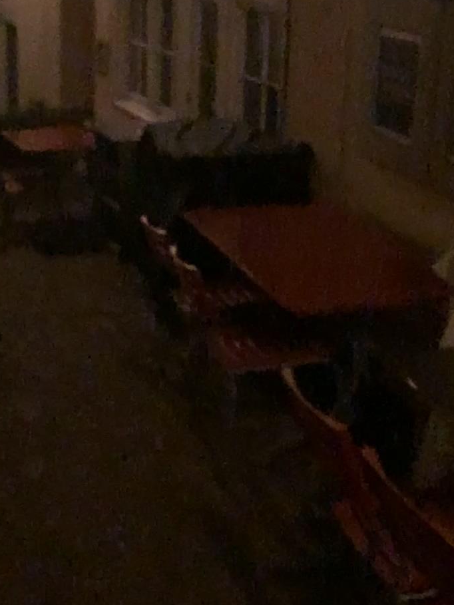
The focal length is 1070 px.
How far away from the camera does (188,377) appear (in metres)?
4.66

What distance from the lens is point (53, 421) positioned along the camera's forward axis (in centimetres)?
428

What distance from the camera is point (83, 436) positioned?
412 centimetres

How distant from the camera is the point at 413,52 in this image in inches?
169

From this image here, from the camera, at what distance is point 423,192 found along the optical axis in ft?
14.1

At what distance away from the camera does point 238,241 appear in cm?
436

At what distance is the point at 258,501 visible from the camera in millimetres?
3583

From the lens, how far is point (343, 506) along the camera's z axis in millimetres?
2369
